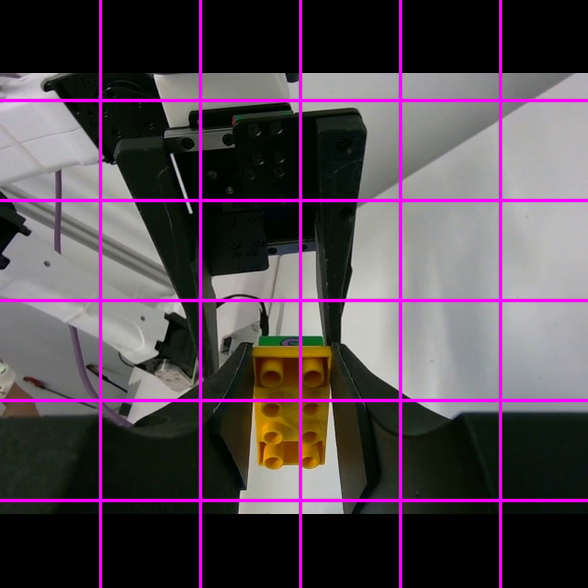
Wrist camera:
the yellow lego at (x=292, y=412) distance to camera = 147 mm
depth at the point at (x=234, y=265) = 221 mm
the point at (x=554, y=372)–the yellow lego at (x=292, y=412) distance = 227 mm
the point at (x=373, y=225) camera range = 515 mm
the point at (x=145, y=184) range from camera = 157 mm
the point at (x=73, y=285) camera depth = 395 mm
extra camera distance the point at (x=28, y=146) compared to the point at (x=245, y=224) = 45 mm
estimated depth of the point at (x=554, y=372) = 267 mm
